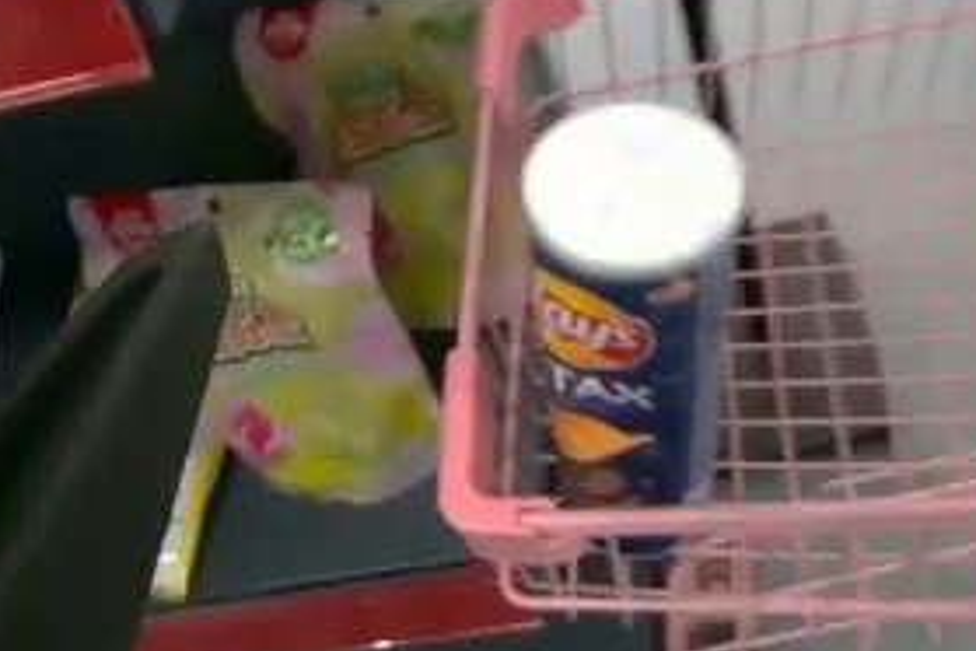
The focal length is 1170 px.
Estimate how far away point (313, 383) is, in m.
0.62
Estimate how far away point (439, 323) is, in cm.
72.3
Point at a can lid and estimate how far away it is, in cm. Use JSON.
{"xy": [634, 190], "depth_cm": 36.3}
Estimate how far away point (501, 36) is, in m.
0.57
